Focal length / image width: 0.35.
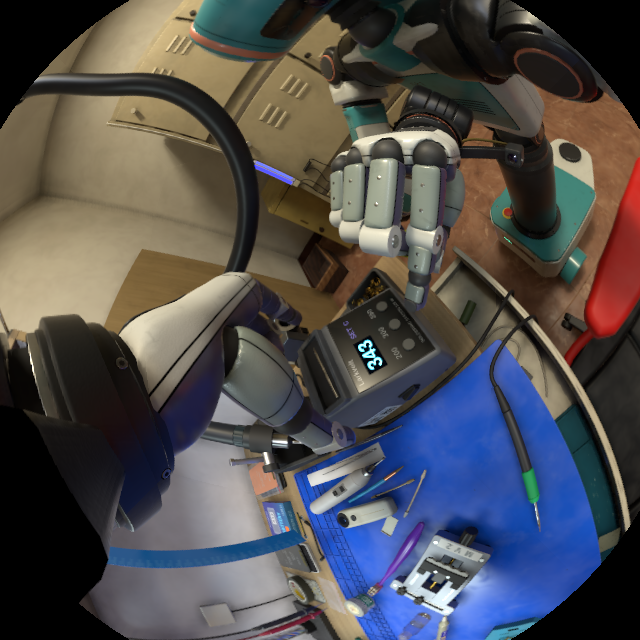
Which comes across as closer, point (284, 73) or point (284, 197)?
point (284, 73)

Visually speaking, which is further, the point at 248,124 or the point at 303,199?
the point at 303,199

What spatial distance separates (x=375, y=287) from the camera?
0.922 ft

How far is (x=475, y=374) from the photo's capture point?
16.7cm

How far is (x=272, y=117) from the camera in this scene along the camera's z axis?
61.5 cm

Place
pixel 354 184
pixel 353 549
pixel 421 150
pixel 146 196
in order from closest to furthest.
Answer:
1. pixel 421 150
2. pixel 354 184
3. pixel 353 549
4. pixel 146 196

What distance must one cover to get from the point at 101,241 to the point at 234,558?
1404 millimetres

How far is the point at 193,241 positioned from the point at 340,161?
144.3 cm

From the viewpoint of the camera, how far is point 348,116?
0.318m

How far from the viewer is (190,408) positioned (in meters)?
0.053

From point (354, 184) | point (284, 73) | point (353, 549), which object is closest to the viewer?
point (354, 184)

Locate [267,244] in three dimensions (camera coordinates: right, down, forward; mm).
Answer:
(-421, -605, 1696)

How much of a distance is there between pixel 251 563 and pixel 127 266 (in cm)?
123.4

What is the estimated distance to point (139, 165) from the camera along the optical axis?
866mm

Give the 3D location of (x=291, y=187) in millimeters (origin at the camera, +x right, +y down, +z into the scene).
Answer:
(-145, -675, 1001)

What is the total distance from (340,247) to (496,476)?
1614 mm

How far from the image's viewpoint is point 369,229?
0.100 m

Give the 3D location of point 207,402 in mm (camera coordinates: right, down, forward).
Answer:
(-35, 26, 61)

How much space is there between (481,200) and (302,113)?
35.32 inches

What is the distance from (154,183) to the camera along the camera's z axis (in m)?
1.008

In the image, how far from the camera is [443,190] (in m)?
0.083

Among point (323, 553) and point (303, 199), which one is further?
point (303, 199)

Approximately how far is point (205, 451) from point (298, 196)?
1173 millimetres
